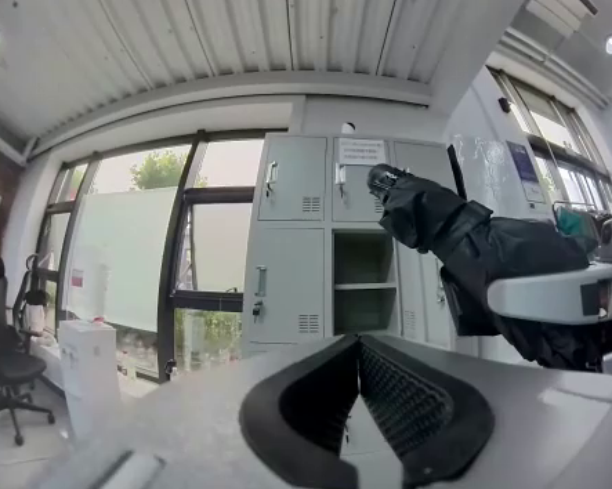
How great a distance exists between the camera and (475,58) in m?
0.952

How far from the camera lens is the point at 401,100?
4.898 feet

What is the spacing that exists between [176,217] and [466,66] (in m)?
2.733

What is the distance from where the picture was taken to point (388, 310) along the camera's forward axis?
896mm

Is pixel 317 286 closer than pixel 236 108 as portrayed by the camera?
Yes

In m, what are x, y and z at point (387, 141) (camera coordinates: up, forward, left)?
(0.503, 0.880, -0.375)

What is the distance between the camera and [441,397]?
4.9cm

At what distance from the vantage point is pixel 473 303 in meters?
0.135

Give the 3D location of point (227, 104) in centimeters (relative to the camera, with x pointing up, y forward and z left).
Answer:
(120.8, 164.0, 74.8)

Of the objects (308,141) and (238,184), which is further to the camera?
(238,184)

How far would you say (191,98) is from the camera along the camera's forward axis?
5.368 ft

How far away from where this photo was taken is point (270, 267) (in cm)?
78.7

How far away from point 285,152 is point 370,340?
0.941 m

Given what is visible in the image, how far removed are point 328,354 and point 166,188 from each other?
2.300 metres

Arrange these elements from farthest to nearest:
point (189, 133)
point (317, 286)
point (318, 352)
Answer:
point (189, 133)
point (317, 286)
point (318, 352)

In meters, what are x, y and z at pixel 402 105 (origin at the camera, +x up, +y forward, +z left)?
(1.279, 1.521, -0.821)

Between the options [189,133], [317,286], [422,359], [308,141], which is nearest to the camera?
[422,359]

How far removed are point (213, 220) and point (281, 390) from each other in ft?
6.211

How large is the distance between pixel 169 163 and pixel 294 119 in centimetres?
136.5

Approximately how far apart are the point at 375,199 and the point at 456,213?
2.322 feet

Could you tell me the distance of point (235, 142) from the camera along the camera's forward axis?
6.364 feet

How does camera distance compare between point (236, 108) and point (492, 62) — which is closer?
point (236, 108)

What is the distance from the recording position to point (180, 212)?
171.0 centimetres
